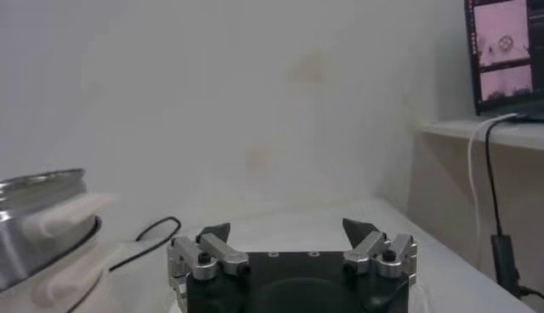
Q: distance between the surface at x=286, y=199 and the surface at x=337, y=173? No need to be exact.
Approx. 14 cm
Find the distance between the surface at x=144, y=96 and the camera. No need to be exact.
Approx. 61 cm
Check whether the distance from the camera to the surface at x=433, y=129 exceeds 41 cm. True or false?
True
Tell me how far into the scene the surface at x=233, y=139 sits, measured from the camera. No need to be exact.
Approx. 64 cm
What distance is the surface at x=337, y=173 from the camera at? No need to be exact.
Approx. 68 cm
